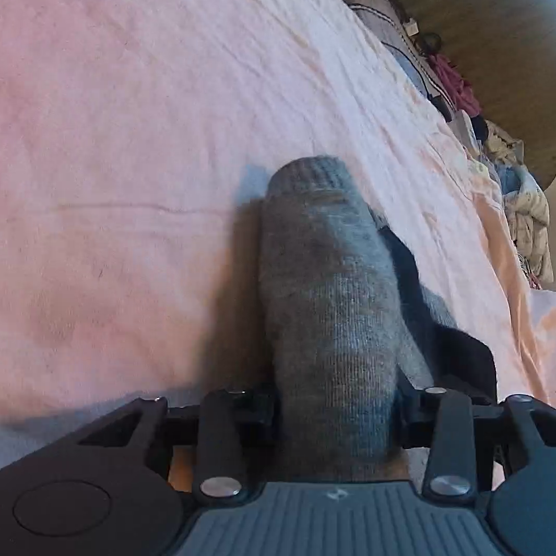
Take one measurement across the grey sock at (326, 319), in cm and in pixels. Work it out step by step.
Physical size ≈ 4.5 cm
Edges: (266, 324), (400, 314)
Size in the image = √((400 − 266)² + (324 − 314)²) = 134 px
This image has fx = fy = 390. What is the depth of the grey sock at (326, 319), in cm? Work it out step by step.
Depth = focal length × physical size ÷ size in the image = 390 × 4.5 ÷ 134 = 13.1 cm
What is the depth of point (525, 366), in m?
0.555
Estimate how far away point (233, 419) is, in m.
0.087
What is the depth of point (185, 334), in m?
0.120
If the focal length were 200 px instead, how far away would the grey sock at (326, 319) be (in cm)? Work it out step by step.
Depth = focal length × physical size ÷ size in the image = 200 × 4.5 ÷ 134 = 6.7 cm
